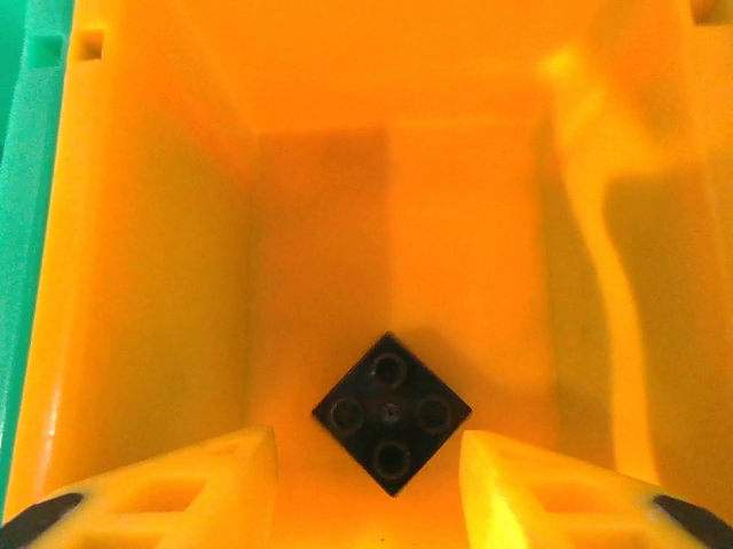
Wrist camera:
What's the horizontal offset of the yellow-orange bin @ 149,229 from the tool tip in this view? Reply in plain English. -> The arm's lateral step to align the jaws with the yellow-orange bin @ 149,229 is 0.046 meters to the left.
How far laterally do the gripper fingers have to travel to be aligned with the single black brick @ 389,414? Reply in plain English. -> Measured sideways from the fingers, the position of the single black brick @ 389,414 is 0.006 meters to the right.
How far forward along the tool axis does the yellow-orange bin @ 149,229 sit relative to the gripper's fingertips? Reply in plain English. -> The gripper's remaining advance to be level with the yellow-orange bin @ 149,229 is 0.018 meters.
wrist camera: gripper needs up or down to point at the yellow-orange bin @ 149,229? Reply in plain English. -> From the wrist cam's viewpoint, getting the tool on the yellow-orange bin @ 149,229 means going up.
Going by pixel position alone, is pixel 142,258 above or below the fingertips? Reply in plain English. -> In the frame, pixel 142,258 is above the fingertips.
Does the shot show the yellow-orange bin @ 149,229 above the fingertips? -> Yes.
